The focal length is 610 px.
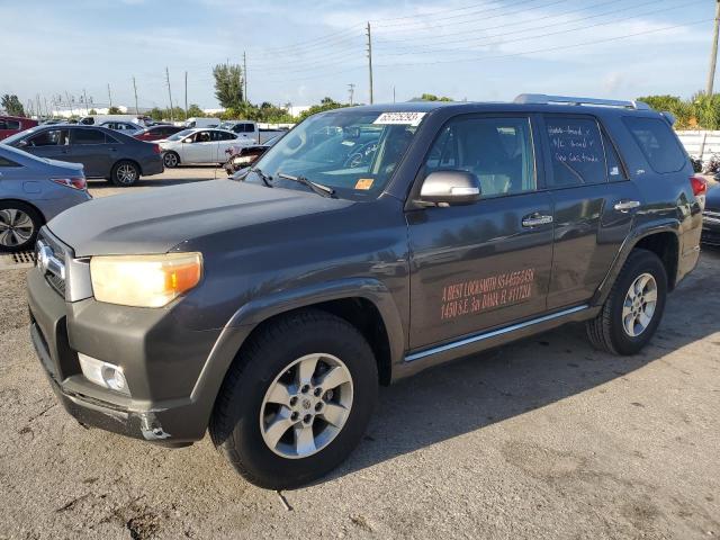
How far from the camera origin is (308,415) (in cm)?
281

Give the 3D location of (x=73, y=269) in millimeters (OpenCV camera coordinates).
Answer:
(-1183, -2, 2520)

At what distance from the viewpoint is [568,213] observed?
379cm

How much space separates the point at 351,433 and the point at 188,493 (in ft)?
2.61

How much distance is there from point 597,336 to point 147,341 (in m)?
3.34

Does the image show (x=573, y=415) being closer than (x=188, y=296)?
No

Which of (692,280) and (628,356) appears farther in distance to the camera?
(692,280)

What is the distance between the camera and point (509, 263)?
3463mm

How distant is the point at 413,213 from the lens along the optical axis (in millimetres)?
3053

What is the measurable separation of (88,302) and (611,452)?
2.67m

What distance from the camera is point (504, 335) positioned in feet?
11.7

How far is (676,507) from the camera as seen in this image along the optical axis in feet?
9.05

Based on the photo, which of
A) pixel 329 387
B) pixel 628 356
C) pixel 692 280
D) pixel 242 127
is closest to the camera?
pixel 329 387

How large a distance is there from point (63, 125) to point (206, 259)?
1367 centimetres

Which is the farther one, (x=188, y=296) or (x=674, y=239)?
(x=674, y=239)

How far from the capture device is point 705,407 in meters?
3.78

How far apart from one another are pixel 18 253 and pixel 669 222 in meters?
6.98

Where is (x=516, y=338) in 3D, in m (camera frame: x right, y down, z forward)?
(0.94, 0.41, 3.67)

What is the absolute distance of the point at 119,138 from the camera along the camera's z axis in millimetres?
14945

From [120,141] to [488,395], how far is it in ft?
44.2

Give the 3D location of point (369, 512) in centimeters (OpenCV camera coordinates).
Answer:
(4, 106, 267)

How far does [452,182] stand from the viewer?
2.96m

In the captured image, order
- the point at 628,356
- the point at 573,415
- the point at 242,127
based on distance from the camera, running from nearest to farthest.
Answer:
the point at 573,415
the point at 628,356
the point at 242,127
